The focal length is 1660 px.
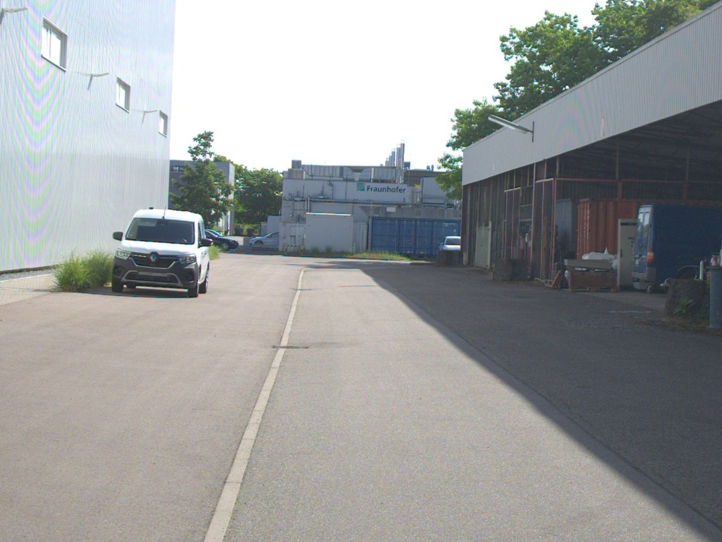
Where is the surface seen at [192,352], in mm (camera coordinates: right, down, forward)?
(-2063, 987, 20348)

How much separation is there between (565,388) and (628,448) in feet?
14.8

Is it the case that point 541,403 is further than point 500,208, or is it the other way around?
point 500,208

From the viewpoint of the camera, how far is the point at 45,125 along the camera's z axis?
41.5 meters

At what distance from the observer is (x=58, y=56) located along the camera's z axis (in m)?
42.7

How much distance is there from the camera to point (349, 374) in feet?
59.5

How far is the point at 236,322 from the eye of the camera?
89.5 ft

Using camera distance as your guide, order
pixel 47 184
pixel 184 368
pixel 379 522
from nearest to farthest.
pixel 379 522 → pixel 184 368 → pixel 47 184

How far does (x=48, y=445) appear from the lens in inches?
437

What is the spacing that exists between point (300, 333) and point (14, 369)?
973 cm

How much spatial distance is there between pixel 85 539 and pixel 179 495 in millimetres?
1512

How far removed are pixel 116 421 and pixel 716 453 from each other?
4.48 meters

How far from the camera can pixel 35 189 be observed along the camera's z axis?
40472 millimetres

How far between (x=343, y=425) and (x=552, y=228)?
41867 mm

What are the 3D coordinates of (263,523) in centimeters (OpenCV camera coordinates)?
(-52, 132, 878)

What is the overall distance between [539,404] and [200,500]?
601cm

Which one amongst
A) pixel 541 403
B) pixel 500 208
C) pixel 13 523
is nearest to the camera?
pixel 13 523

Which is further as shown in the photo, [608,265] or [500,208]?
[500,208]

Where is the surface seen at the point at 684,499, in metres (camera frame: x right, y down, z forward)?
(1.89, 1.32, 9.74)

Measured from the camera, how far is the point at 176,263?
3431 cm

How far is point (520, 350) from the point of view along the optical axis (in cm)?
2173

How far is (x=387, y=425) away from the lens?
43.3 ft

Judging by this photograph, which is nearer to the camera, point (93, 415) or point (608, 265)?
point (93, 415)
